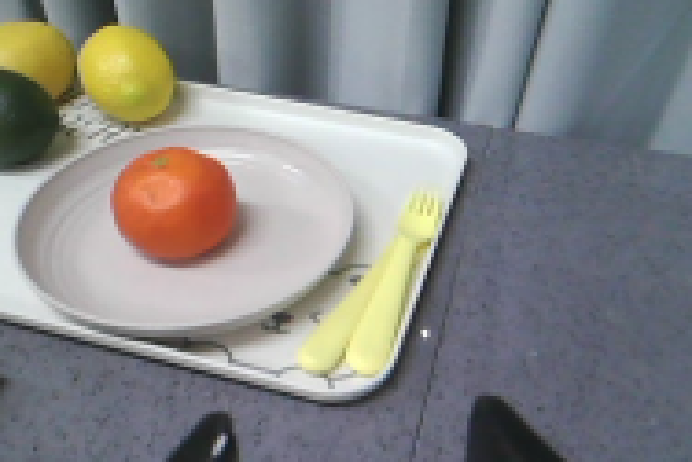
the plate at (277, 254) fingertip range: 34.0 centimeters.
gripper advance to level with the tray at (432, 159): 42.9 centimeters.
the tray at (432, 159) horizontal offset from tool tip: Right: 6.3 centimeters.
